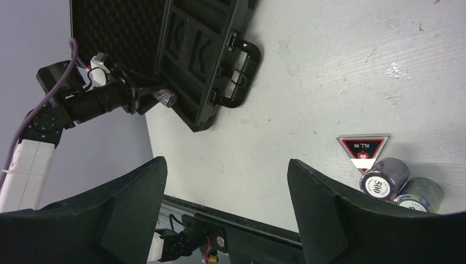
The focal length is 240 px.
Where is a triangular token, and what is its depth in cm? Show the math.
Pixel: (363, 146)
Endpoints: (349, 156), (382, 134)
Span in pixels = √((382 - 349)² + (156 - 134)²) = 40 px
Actual span ≈ 5.4 cm
Depth = focal length · actual span / span in pixels = 240 · 5.4 / 40 = 32.4 cm
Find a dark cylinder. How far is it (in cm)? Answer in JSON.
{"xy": [384, 180], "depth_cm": 27.5}
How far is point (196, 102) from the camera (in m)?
0.534
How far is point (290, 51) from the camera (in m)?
0.405
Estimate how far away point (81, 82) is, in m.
0.478
